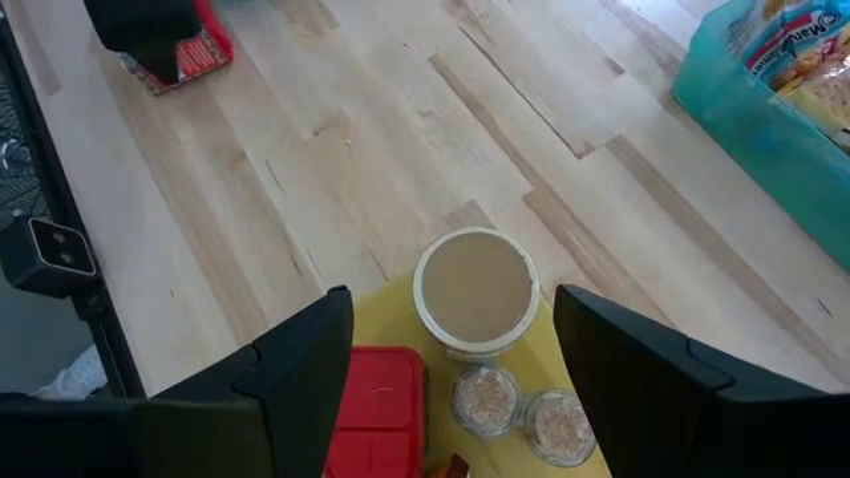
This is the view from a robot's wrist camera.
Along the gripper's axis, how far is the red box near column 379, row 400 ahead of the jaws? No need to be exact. 3in.
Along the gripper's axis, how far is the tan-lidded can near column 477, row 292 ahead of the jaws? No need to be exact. 3in.
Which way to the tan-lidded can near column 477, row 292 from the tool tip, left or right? Right.
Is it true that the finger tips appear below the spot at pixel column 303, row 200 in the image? Yes.
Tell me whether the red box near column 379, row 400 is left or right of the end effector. Left.
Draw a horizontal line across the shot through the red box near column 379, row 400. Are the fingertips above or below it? Above.
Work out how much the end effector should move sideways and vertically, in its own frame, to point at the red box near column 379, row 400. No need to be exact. 1in to the left, then 4in down.
